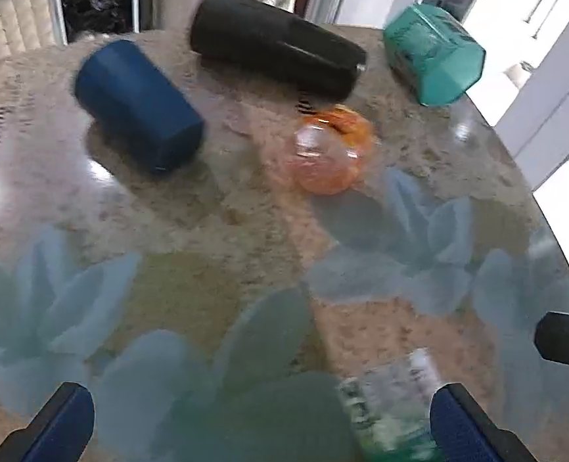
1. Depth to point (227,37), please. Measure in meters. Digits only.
0.361
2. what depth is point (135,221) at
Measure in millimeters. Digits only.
296
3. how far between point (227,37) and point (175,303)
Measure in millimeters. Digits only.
258
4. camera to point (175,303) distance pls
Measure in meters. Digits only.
0.269
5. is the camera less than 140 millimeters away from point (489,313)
no
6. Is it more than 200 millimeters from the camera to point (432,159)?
yes
